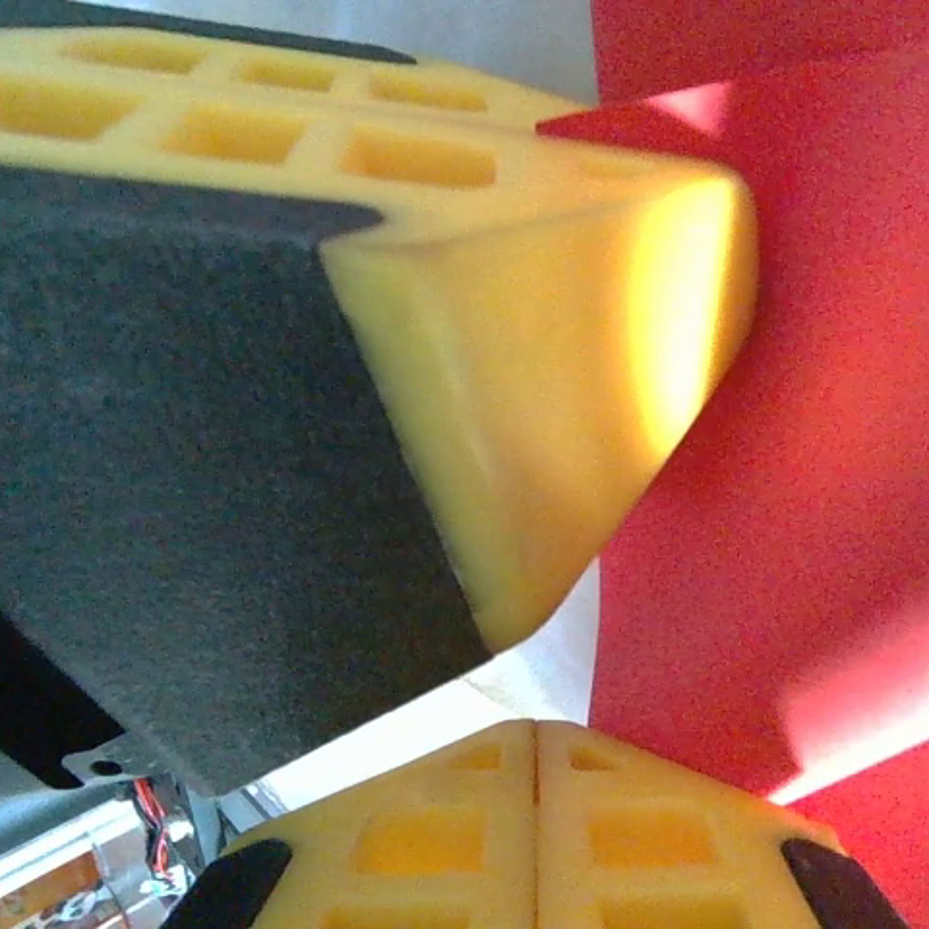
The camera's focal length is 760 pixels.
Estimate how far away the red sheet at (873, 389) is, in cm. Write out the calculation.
Actual span ≈ 6.1 cm
Opposite edges: (846, 58), (904, 745)
Span in the image = √((904 - 846)² + (745 - 58)²) = 689 px
Distance from the camera = focal length · actual span / span in the image = 760 · 6.1 / 689 = 6.7 cm
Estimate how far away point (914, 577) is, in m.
0.067
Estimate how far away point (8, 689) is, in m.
0.073
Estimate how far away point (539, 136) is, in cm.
6.3
